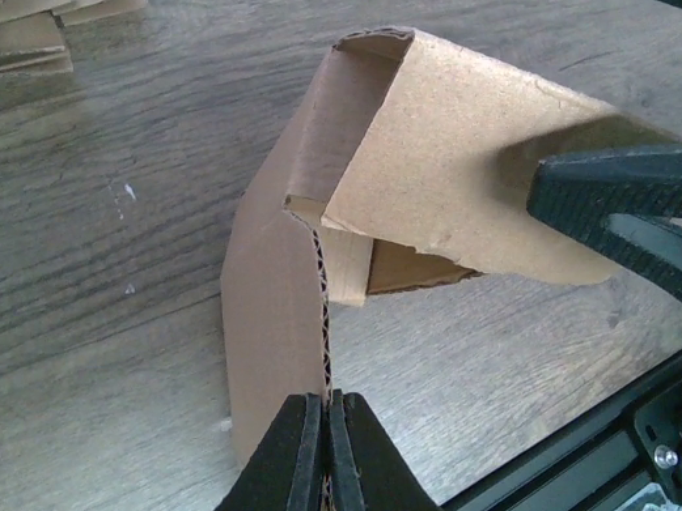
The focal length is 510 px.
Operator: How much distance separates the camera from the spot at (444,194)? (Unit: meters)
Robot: ~0.118 m
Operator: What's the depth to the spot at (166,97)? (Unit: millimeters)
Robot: ~342 mm
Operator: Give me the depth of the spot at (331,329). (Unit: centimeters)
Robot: ~33.8 cm
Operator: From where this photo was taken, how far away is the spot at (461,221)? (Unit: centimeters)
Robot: ~12.4 cm
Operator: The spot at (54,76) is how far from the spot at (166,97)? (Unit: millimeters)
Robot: ~73 mm
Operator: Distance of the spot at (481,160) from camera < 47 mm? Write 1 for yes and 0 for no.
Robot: 0
